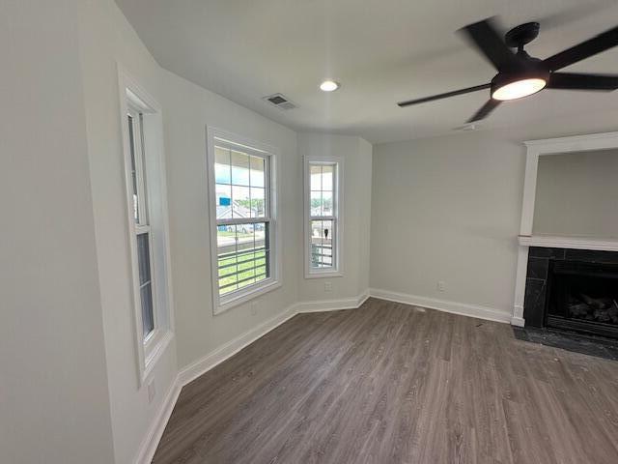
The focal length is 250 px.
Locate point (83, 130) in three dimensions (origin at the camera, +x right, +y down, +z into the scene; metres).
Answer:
(-0.95, -0.43, 1.03)

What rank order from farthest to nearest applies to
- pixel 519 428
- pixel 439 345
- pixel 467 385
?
pixel 439 345 > pixel 467 385 > pixel 519 428

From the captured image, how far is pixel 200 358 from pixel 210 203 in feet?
4.76

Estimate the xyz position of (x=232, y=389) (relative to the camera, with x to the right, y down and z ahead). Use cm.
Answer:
(-66, 134, 210)

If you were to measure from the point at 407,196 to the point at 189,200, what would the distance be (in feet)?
10.4

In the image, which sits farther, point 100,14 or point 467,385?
point 467,385

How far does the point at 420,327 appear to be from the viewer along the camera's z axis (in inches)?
126

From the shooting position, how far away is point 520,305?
10.5 feet

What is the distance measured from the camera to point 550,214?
3391 mm

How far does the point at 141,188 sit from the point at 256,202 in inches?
53.1

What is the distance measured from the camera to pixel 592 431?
169 cm

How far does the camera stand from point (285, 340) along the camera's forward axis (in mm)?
2877

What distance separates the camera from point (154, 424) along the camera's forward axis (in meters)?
1.63

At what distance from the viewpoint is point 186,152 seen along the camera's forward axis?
208 cm

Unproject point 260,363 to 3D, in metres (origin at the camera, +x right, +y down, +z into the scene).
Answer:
(-0.49, 1.31, 2.44)

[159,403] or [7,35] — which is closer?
[7,35]

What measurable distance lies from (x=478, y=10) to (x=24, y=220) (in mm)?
2269

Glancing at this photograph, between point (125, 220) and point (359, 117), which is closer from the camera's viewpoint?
point (125, 220)

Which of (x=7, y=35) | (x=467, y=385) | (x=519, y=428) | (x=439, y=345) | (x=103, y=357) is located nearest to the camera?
(x=7, y=35)

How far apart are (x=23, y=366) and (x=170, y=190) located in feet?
4.35

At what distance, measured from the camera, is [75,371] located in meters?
1.05

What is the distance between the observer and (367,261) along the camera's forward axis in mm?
4199

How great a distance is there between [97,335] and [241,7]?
1.75 m
